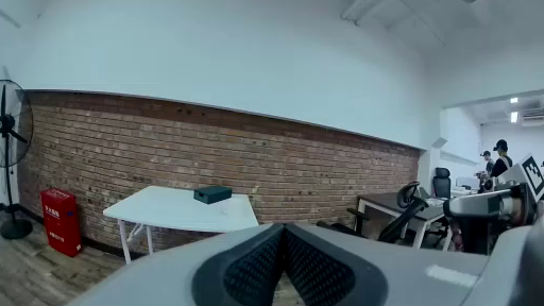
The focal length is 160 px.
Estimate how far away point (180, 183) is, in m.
1.14
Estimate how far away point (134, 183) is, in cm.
102.0
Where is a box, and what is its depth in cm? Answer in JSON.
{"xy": [211, 193], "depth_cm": 98.2}
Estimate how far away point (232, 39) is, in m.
1.14
